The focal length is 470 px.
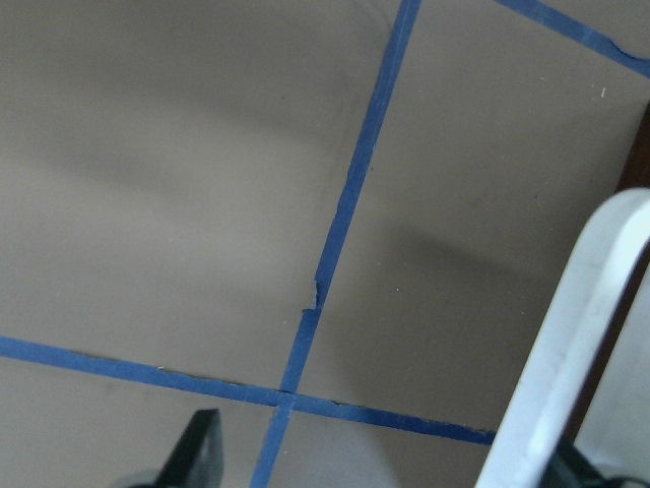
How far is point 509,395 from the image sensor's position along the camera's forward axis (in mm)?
299

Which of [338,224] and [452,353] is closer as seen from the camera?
[338,224]

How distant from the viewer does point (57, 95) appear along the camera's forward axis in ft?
0.69

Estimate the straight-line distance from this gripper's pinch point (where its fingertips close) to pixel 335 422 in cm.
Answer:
12.5

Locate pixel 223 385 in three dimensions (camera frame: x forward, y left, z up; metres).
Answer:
(0.256, 0.058, -0.079)

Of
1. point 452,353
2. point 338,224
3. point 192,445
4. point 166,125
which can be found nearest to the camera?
point 192,445

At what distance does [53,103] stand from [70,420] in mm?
158

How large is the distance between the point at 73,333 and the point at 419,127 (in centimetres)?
20.7

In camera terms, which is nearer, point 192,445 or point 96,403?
point 192,445

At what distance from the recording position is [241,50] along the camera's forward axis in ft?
0.74

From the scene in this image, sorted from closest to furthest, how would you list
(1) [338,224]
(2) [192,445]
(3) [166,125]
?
(2) [192,445] < (3) [166,125] < (1) [338,224]

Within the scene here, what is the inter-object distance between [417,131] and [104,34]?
0.521ft

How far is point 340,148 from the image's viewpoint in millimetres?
245

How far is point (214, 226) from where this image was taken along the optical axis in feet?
0.78

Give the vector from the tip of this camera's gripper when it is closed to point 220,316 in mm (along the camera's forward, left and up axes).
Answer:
(89, 69, 20)

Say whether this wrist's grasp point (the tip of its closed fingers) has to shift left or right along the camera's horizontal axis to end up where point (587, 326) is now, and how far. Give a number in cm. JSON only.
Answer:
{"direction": "right", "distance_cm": 7.2}

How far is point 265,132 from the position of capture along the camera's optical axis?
9.27 inches

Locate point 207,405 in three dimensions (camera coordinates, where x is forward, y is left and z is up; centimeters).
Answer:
(25.6, 6.7, -8.9)

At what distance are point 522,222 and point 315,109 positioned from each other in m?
0.14

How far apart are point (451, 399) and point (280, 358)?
0.11 meters

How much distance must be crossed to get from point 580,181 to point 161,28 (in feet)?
0.80

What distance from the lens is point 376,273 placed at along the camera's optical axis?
0.26 metres

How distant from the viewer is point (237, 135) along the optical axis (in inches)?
9.16

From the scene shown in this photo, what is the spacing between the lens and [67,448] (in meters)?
0.24

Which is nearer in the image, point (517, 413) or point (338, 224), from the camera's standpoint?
point (517, 413)

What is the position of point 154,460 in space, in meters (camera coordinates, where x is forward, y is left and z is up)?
(0.255, 0.096, -0.119)

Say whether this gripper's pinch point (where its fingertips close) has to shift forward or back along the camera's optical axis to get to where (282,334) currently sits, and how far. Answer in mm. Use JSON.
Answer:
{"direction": "forward", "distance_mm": 98}
